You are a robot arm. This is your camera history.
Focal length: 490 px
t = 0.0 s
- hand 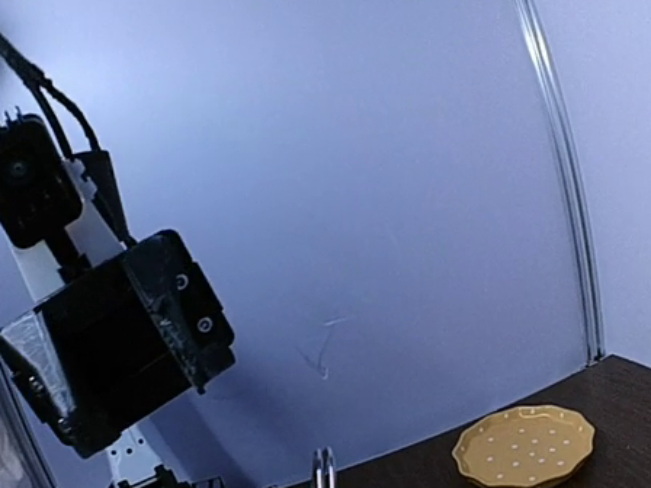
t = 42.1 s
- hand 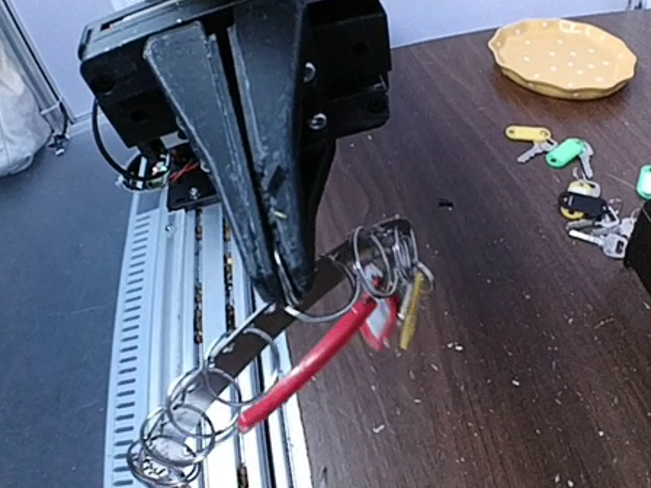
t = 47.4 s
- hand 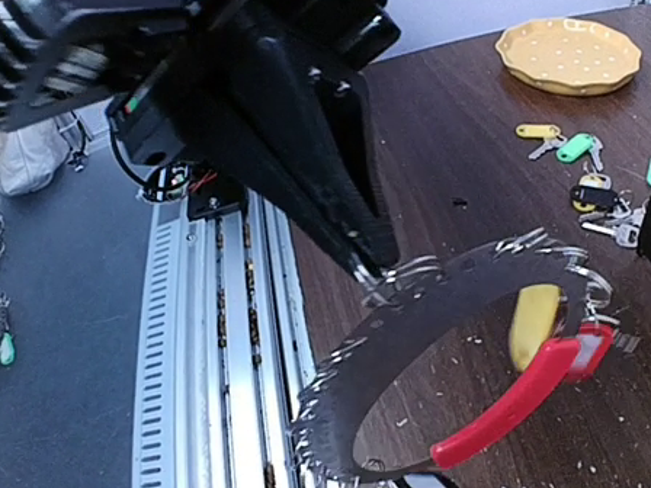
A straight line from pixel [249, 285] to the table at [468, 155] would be 10.2 in long.
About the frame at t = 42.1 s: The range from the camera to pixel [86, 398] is 14.7 in.
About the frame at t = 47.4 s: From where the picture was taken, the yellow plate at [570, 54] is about 22.3 in away.
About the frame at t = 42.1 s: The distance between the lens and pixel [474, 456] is 11.6 in.
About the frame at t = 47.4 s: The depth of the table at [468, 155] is 19.5 in.
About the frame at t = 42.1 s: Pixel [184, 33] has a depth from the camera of 5.0 in.
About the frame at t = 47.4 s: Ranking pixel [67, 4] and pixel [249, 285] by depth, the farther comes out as pixel [249, 285].
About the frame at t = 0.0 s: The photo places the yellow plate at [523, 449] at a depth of 23.3 in.
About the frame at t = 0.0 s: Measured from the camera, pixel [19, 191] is 6.7 in away.
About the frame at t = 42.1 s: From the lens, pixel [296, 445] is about 12.8 in away.
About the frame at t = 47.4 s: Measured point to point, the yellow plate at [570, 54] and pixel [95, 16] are 25.3 in apart.
